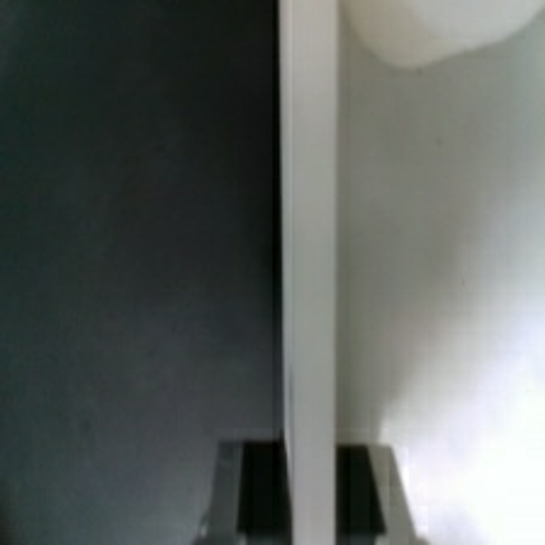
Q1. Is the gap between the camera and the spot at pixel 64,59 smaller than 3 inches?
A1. No

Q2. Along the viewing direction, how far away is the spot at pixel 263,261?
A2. 4.1 inches

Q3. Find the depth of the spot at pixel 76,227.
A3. 4.2 inches

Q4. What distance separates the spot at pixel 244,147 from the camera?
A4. 4.0 inches

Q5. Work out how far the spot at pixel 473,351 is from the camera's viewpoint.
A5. 3.2 inches

